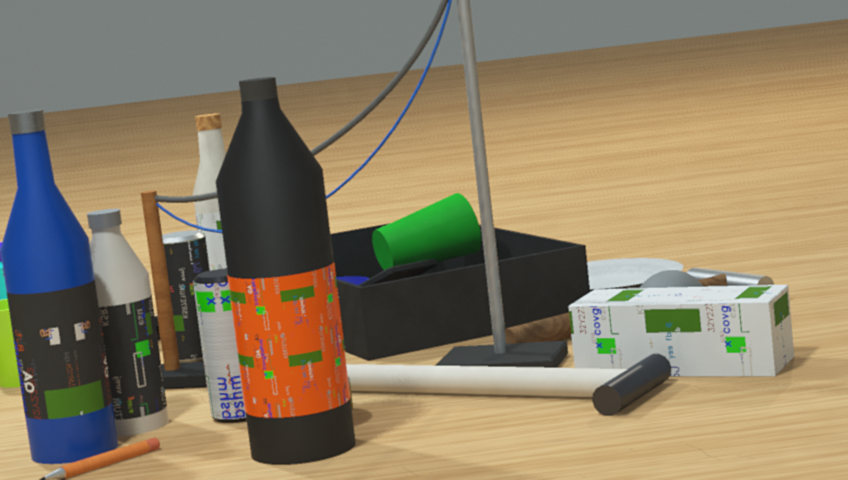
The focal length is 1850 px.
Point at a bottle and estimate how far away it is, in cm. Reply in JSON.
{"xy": [283, 287], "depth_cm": 148.1}
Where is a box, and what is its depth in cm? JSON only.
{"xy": [686, 329], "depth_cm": 163.8}
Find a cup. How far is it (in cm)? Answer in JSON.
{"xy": [429, 234], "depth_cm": 208.7}
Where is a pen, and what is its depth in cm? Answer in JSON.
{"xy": [104, 459], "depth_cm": 156.0}
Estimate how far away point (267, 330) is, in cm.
148.8
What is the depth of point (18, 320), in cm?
158.0
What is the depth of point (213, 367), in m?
1.658
